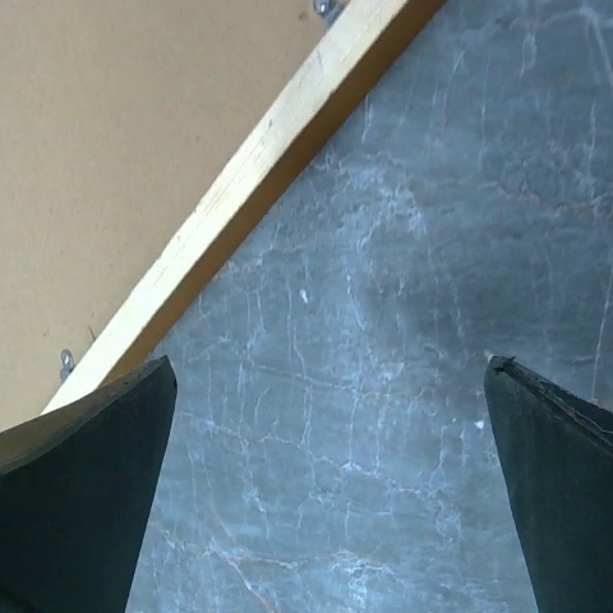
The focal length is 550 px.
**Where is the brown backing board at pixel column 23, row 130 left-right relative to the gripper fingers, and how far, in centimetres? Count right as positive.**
-15

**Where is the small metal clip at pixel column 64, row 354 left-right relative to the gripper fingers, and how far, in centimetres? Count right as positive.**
-13

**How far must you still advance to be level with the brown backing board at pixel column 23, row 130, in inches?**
6

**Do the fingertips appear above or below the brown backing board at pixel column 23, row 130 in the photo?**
below

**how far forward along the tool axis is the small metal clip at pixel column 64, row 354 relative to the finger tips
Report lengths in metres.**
0.07

